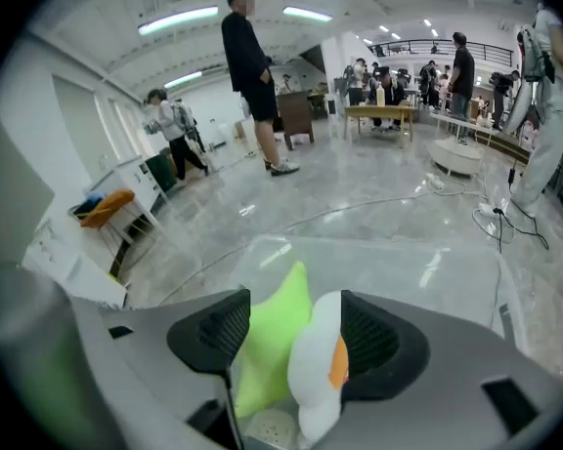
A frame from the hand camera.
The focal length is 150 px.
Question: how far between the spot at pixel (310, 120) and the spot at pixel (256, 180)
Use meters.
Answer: approximately 1.367 meters

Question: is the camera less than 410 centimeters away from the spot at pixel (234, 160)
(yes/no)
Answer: yes

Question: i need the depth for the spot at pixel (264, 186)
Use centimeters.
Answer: approximately 132.7 centimeters

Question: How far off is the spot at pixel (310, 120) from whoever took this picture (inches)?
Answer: approximately 75.4 inches

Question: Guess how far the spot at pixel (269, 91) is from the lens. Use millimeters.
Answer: approximately 947 millimeters

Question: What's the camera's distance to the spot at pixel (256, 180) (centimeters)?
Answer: approximately 150.5 centimeters

